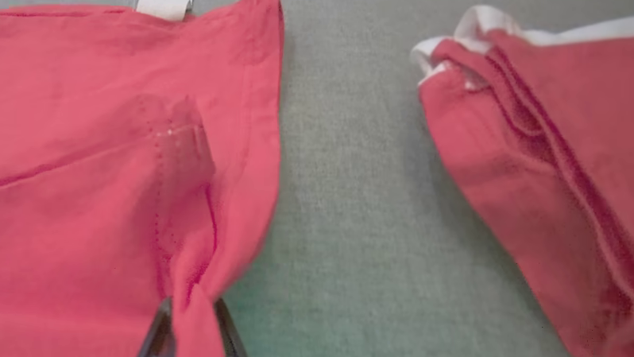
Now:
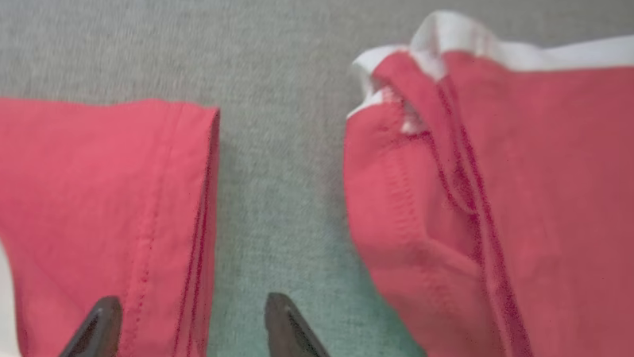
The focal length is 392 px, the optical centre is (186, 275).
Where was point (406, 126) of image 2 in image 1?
[468, 85]
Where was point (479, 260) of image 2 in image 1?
[552, 162]
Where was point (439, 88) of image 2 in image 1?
[487, 57]
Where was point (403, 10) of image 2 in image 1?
[427, 29]
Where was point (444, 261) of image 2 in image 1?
[525, 167]
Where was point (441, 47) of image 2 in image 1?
[483, 28]
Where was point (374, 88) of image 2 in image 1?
[433, 65]
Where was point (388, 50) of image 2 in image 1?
[439, 39]
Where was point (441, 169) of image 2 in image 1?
[504, 109]
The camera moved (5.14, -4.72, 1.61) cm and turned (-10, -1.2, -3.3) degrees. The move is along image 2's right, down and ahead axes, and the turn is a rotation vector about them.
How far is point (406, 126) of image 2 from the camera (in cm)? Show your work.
In image 1: (468, 85)
Lens distortion: too large to triangulate
Depth: about 11.4 cm
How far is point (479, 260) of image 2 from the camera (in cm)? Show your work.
In image 1: (552, 162)
Lens distortion: too large to triangulate
Depth: about 10.0 cm
